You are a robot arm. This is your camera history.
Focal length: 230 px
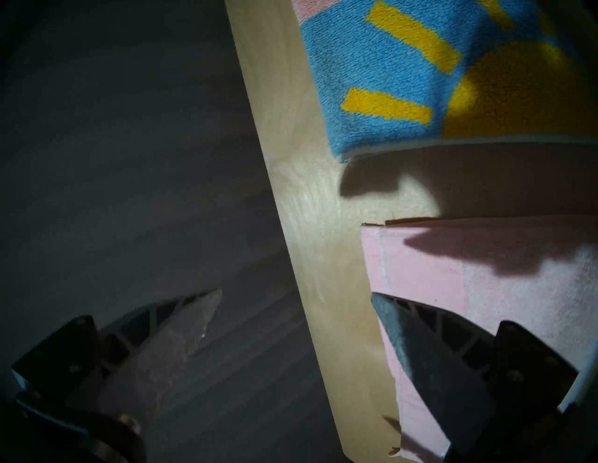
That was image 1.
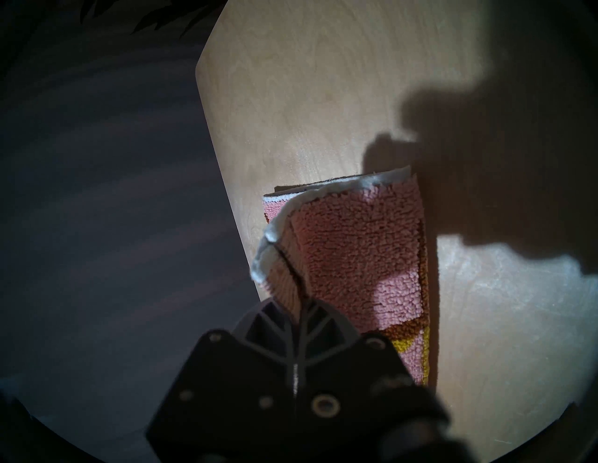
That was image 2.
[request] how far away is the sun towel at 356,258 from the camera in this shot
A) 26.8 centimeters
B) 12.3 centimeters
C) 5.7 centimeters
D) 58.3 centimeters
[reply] B) 12.3 centimeters
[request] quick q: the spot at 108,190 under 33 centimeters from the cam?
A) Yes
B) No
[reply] B) No
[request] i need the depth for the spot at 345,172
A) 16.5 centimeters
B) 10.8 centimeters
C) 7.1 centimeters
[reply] A) 16.5 centimeters
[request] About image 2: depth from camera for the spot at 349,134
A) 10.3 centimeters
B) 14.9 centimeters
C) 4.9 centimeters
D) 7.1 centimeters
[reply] B) 14.9 centimeters
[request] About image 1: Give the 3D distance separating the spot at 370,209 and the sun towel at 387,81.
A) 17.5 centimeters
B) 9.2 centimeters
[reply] B) 9.2 centimeters
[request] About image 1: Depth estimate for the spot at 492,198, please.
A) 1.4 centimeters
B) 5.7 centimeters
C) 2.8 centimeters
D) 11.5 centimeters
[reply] D) 11.5 centimeters
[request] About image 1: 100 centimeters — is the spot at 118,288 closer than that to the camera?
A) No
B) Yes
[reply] B) Yes
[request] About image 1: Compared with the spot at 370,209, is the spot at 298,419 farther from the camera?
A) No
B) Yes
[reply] B) Yes
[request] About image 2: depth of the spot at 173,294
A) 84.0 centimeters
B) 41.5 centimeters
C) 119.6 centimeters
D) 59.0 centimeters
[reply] A) 84.0 centimeters
